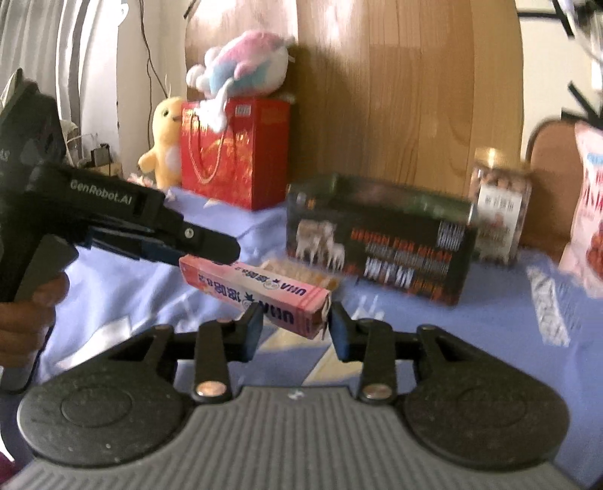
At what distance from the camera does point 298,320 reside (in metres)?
0.128

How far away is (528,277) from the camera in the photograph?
0.264m

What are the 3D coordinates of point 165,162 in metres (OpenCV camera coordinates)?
(-0.281, -0.175, 0.556)

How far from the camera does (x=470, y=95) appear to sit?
0.326m

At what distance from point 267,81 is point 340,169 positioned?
8.15 inches

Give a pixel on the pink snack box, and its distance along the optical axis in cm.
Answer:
(253, 292), 14.0 cm

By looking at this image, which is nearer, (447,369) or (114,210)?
(447,369)

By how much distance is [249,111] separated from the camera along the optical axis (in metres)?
0.411

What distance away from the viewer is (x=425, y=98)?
1.209 ft

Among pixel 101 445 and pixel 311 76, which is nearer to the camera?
pixel 101 445

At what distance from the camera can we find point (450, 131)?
0.371 meters

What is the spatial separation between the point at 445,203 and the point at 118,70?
82.2 centimetres

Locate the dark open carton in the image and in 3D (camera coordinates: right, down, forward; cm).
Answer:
(377, 238), at (7.9, -0.4, 25.7)

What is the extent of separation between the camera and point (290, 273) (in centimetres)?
27.8

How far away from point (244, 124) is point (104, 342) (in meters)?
0.372

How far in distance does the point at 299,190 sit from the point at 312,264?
0.080 meters

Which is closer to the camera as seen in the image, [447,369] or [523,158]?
[447,369]

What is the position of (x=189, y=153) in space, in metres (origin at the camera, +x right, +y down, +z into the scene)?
(-0.209, -0.177, 0.521)

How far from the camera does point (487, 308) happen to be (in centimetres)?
22.7
